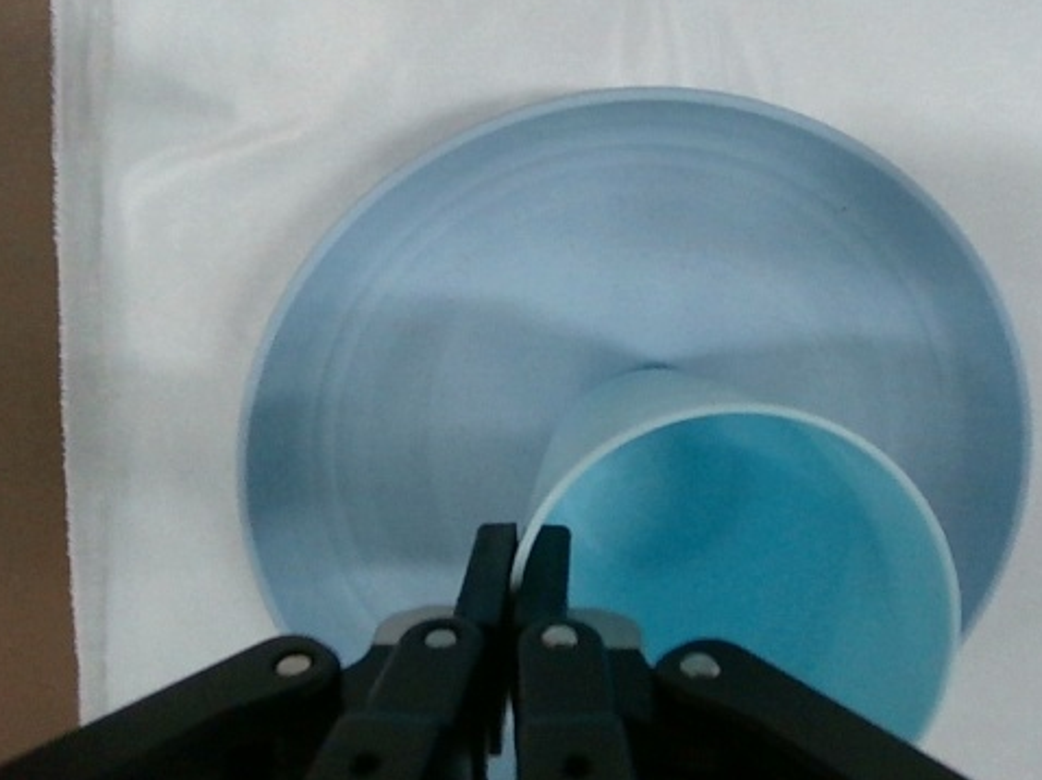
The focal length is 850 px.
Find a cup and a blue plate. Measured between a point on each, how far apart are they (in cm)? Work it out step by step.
Cup: at (729, 517), depth ~ 21.4 cm
Blue plate: at (594, 236), depth ~ 21.1 cm
Difference across the image ~ 7.9 cm
Depth difference = 21.4 - 21.1 = 0.3 cm
Distance = sqrt(difference across the image**2 + depth difference**2) = sqrt(7.9**2 + 0.3**2) = 7.9 cm
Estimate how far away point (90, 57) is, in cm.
19.9
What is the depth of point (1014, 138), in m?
0.21
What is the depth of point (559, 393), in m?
0.22
